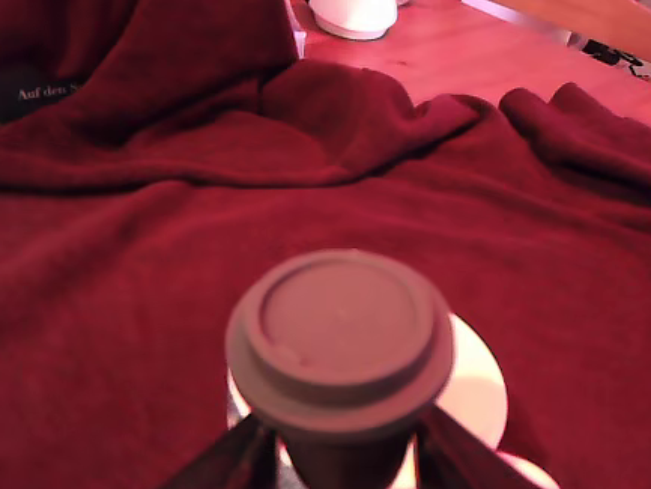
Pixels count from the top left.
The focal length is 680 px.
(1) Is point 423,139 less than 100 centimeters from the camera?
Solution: Yep.
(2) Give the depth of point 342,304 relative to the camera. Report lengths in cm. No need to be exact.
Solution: Maybe 10 centimeters.
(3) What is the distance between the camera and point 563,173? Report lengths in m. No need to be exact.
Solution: The depth is 0.46 meters.
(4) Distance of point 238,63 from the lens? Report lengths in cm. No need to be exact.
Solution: Approximately 42 centimeters.
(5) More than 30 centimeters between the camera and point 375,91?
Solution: Yep.
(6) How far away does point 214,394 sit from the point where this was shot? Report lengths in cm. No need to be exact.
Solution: I'd say 28 centimeters.
